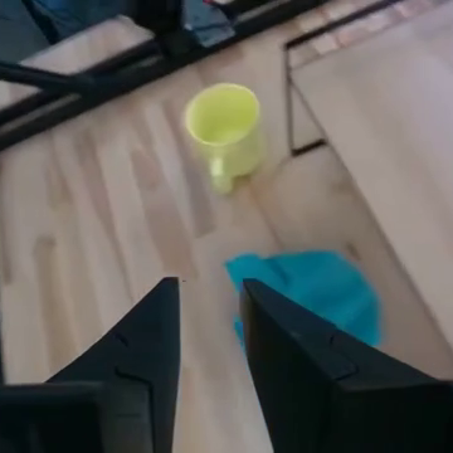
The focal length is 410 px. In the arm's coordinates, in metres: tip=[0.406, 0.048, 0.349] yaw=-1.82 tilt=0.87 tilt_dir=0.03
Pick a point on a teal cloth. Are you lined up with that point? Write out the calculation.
Teal cloth: at (315, 277)
Going straight down, the gripper lands at: (300, 392)
Gap right in the image ~ 0.030 m
Gap up in the image ~ 0.098 m
Image right, in the arm's axes = (cos(yaw), sin(yaw)) = (cos(-1.82), sin(-1.82)) = (-0.247, -0.969)
Image up, in the arm's axes = (-sin(yaw), cos(yaw)) = (0.969, -0.247)
Move = gap right * image right + gap up * image up = 0.030 * (-0.247, -0.969) + 0.098 * (0.969, -0.247) = (0.088, -0.053) m
New position = tip + move = (0.406, 0.048) + (0.088, -0.053) = (0.494, -0.005) m
Distance to move = sqrt(0.088**2 + (-0.053)**2) = 0.103 m
Lined up (within 0.02 m)? 0.103 >= 0.02, so no
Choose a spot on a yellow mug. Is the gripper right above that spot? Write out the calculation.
Yellow mug: at (223, 112)
Going straight down, the gripper lands at: (300, 392)
Gap right in the image ~ -0.048 m
Gap up in the image ~ 0.314 m
Image right, in the arm's axes = (cos(yaw), sin(yaw)) = (cos(-1.82), sin(-1.82)) = (-0.247, -0.969)
Image up, in the arm's axes = (-sin(yaw), cos(yaw)) = (0.969, -0.247)
Move = gap right * image right + gap up * image up = -0.048 * (-0.247, -0.969) + 0.314 * (0.969, -0.247) = (0.316, -0.031) m
New position = tip + move = (0.406, 0.048) + (0.316, -0.031) = (0.722, 0.017) m
Distance to move = sqrt(0.316**2 + (-0.031)**2) = 0.318 m
Lined up (within 0.02 m)? 0.318 >= 0.02, so no
